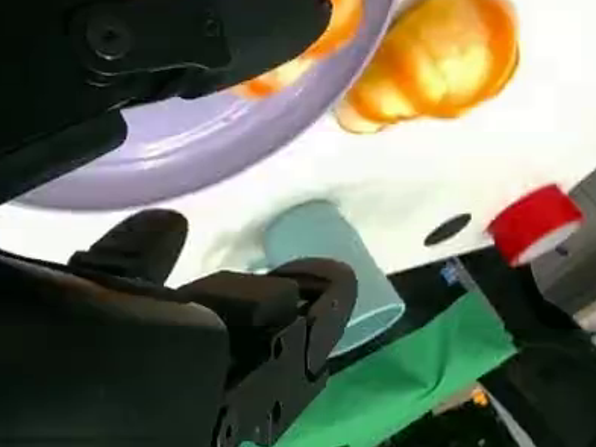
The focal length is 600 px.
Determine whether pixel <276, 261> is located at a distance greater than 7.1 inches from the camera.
yes

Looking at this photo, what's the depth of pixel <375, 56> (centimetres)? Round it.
Roughly 31 centimetres.

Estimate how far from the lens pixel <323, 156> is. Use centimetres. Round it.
That's 40 centimetres.

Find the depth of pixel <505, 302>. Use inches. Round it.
Close to 61 inches.

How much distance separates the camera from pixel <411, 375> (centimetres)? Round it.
Roughly 102 centimetres.

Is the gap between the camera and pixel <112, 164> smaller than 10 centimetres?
no

